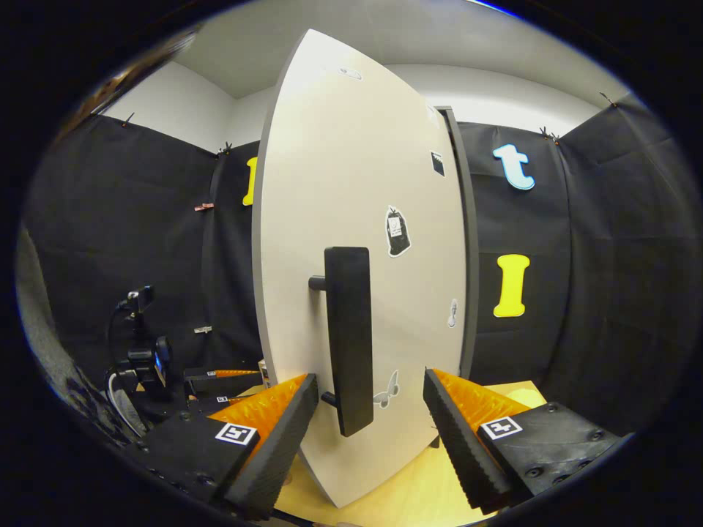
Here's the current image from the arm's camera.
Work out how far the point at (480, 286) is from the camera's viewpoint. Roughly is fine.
about 88 centimetres

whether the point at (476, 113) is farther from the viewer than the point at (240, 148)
no

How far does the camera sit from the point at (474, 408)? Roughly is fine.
about 8 centimetres

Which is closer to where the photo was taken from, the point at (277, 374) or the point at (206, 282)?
the point at (277, 374)

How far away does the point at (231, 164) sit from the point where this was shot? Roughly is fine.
about 109 centimetres

